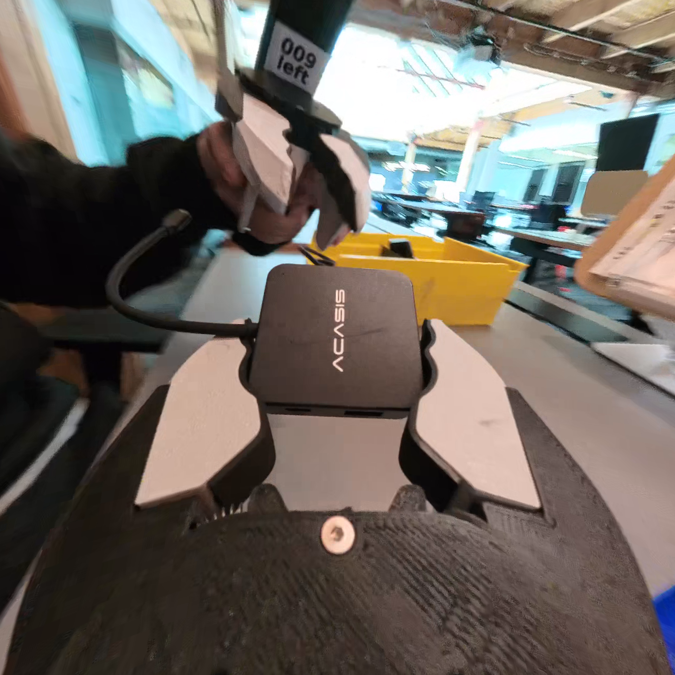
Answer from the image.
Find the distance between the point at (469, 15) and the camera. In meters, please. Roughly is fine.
4.11 meters

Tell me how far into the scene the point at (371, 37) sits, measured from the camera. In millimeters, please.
4539 millimeters

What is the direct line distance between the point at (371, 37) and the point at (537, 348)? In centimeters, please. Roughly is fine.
636 centimeters

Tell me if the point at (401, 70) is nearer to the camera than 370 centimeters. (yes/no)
No

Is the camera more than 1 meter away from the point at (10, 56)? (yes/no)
No

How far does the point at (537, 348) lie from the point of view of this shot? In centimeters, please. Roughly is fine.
40 centimeters

